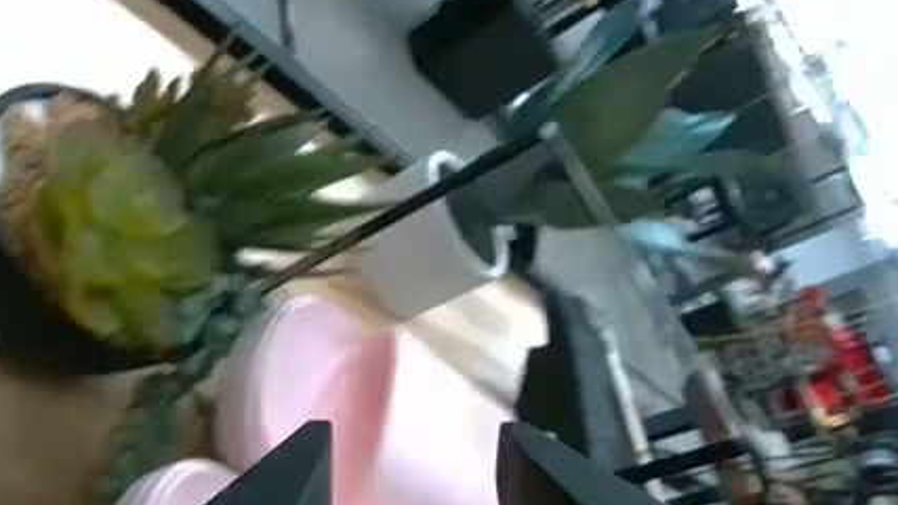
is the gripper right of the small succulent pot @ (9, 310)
Yes
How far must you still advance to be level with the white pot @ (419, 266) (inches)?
13.6 inches forward.
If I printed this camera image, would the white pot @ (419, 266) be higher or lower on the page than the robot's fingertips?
In the camera image, the white pot @ (419, 266) appears higher than the robot's fingertips.
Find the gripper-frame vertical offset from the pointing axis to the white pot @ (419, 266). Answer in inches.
Move 2.2 inches down.
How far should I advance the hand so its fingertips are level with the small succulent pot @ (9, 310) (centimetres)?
Around 10.0 centimetres forward.
